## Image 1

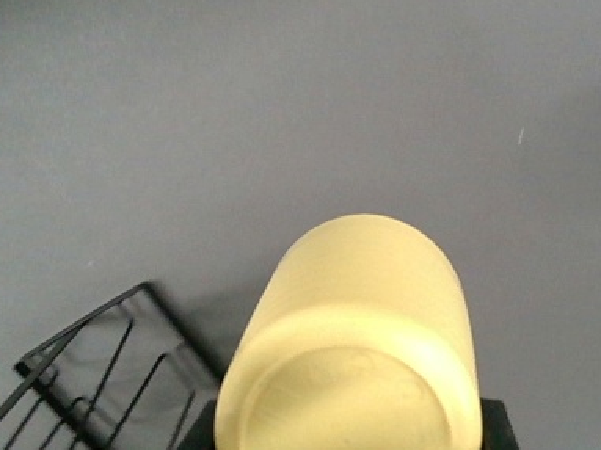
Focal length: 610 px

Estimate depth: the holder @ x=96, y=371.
51 cm
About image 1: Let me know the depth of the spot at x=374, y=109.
42 cm
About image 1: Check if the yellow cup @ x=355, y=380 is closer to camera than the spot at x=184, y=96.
yes
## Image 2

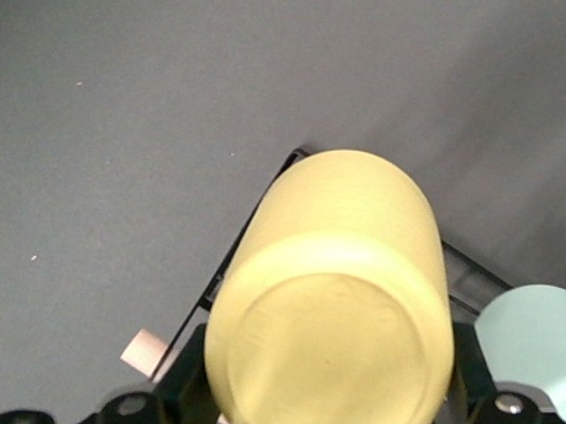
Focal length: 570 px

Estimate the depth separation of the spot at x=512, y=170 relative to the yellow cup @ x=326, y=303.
23 cm
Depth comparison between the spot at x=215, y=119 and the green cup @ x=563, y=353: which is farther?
the spot at x=215, y=119
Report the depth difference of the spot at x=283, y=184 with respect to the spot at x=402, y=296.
5 cm
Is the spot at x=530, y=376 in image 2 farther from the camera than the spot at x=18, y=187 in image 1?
no
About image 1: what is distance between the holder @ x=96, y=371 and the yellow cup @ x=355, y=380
43 cm
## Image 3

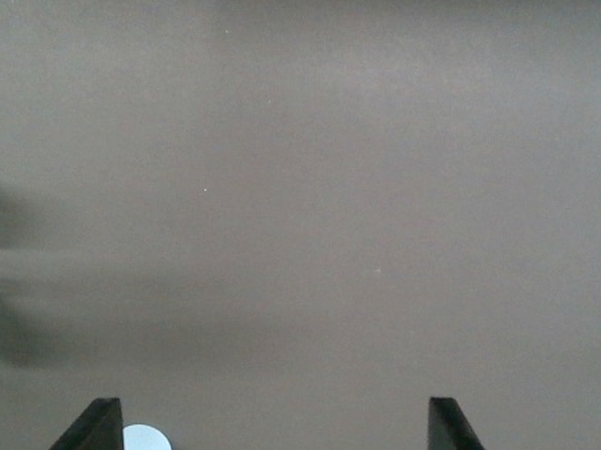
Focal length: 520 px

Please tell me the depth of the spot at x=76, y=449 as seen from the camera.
12 cm
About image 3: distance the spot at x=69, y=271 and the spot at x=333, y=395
34 cm
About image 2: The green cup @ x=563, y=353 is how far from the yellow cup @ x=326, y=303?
17 cm
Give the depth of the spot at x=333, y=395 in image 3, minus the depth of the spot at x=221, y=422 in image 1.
49 cm
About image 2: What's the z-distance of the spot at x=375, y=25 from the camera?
35 cm
